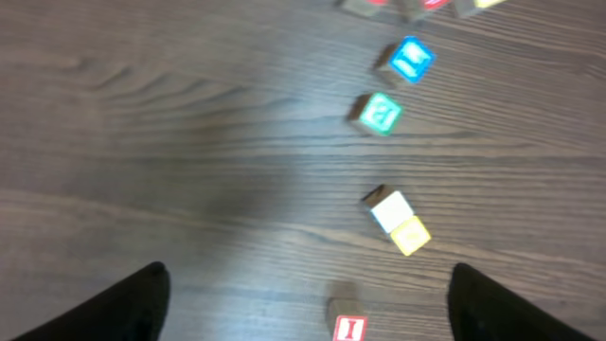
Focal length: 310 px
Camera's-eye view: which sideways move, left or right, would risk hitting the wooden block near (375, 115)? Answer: Right
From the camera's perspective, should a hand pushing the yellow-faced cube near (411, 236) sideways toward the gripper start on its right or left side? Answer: Right
